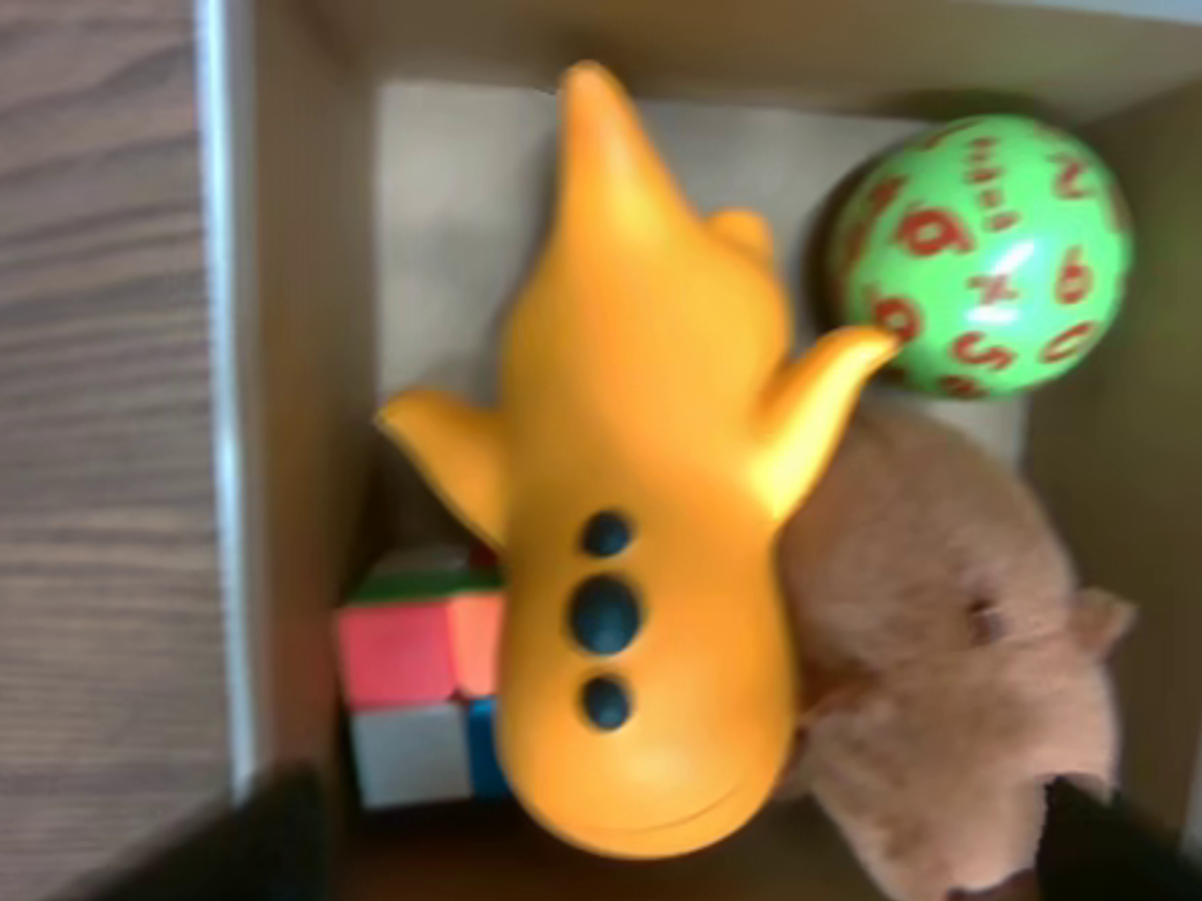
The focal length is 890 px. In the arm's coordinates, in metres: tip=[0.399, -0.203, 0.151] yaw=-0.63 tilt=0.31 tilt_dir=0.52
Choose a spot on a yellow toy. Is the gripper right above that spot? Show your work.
Yellow toy: pixel (628, 478)
Spot straight below the gripper: (643, 640)
Offset right in the picture ~ -0.002 m
Offset up in the picture ~ 0.025 m
Picture right, in the arm's axes = (cos(yaw), sin(yaw)) = (cos(-0.63), sin(-0.63)) = (0.808, -0.589)
Picture up, in the arm's axes = (-sin(yaw), cos(yaw)) = (0.589, 0.808)
Move = offset right * picture right + offset up * picture up = -0.002 * (0.808, -0.589) + 0.025 * (0.589, 0.808) = (0.013, 0.021) m
New position = tip + move = (0.399, -0.203) + (0.013, 0.021) = (0.412, -0.182) m
Distance to move = sqrt(0.013**2 + 0.021**2) = 0.025 m
Lined up (within 0.02 m)? 0.025 >= 0.02, so no
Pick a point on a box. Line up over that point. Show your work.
Box: pixel (375, 96)
Spot straight below the gripper: (643, 640)
Offset right in the picture ~ -0.059 m
Offset up in the picture ~ 0.108 m
Picture right, in the arm's axes = (cos(yaw), sin(yaw)) = (cos(-0.63), sin(-0.63)) = (0.808, -0.589)
Picture up, in the arm's axes = (-sin(yaw), cos(yaw)) = (0.589, 0.808)
Move = offset right * picture right + offset up * picture up = -0.059 * (0.808, -0.589) + 0.108 * (0.589, 0.808) = (0.016, 0.122) m
New position = tip + move = (0.399, -0.203) + (0.016, 0.122) = (0.415, -0.081) m
Distance to move = sqrt(0.016**2 + 0.122**2) = 0.123 m
Already lined up (within 0.02 m)? 0.123 >= 0.02, so no
